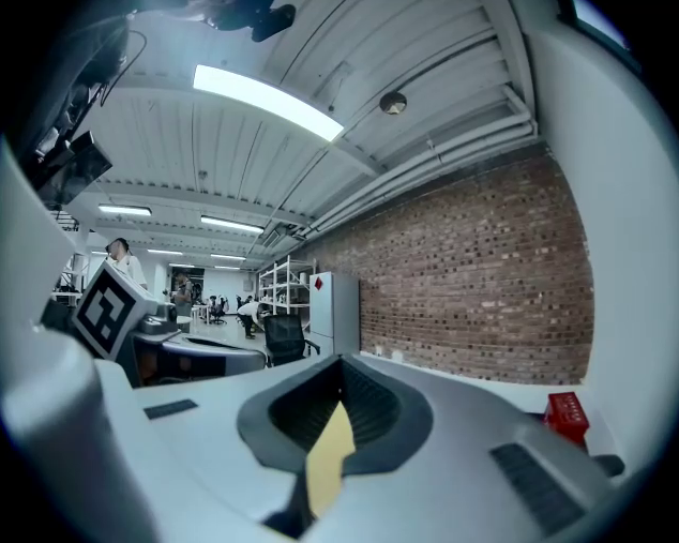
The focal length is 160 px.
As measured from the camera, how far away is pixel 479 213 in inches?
46.90

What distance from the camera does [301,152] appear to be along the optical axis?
1.599 m

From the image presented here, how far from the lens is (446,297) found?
1.418 m

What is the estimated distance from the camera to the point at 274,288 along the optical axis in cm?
338.5

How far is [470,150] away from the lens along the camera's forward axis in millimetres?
998

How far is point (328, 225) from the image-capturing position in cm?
270.8

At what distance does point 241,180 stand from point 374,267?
2.250m

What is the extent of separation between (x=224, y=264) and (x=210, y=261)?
17.87 inches

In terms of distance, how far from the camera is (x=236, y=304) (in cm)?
488.3

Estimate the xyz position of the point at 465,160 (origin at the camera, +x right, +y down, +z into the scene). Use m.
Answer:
(1.218, -1.096, 1.144)

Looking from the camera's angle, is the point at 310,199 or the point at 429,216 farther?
the point at 310,199

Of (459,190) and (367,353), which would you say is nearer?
(459,190)

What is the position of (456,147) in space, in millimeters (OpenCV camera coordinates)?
(1066, -1148, 1063)

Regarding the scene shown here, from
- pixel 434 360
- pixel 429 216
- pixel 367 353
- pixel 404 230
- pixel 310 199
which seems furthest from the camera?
pixel 310 199

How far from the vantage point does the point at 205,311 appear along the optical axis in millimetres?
4620

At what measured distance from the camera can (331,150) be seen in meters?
1.416

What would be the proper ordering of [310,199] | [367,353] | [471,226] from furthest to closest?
[310,199] → [367,353] → [471,226]

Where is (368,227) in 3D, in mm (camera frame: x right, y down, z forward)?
(429, -644, 2295)

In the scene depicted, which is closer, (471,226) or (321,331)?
(471,226)

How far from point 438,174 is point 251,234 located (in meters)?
4.047

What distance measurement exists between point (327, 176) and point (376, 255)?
1.298 metres

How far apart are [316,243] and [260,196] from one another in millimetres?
1459

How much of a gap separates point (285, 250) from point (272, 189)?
2322 millimetres
